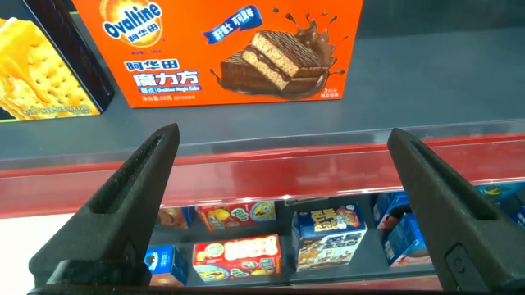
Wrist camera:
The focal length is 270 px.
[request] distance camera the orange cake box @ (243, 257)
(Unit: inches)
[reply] 16.6 inches
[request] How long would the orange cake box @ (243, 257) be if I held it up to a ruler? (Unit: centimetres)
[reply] 14.0 centimetres
